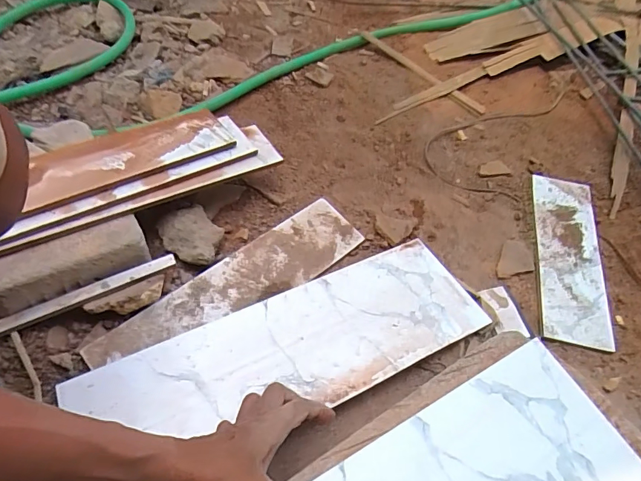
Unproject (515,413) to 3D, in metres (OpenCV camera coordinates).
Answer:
(0.189, 0.167, 0.422)

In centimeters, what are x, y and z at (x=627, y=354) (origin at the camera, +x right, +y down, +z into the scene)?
(41.5, 15.4, 58.8)

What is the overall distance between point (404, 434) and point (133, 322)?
344mm

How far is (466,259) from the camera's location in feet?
2.145

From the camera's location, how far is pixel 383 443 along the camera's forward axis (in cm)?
40.2

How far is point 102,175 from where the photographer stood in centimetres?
54.9

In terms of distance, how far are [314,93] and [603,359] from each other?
2.103 ft

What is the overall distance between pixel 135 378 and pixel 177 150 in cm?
29.6

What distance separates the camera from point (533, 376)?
0.443 m

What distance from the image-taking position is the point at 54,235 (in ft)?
1.694

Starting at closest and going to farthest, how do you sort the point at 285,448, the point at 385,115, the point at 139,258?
the point at 285,448 < the point at 139,258 < the point at 385,115

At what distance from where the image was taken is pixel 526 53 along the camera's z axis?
880 millimetres

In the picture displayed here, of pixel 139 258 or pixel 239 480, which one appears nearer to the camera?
pixel 239 480

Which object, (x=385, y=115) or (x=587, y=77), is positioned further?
(x=587, y=77)

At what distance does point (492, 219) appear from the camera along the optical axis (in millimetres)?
694

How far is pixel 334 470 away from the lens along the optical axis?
38.5cm

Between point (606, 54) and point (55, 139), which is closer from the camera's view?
point (55, 139)

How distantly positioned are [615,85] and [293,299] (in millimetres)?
779

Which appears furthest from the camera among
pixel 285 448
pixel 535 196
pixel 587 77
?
pixel 587 77

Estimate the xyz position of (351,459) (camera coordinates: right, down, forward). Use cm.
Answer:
(2.8, 19.7, 39.2)

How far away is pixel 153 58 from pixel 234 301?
54.1 centimetres

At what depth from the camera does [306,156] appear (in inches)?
29.12

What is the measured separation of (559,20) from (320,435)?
94.6 cm
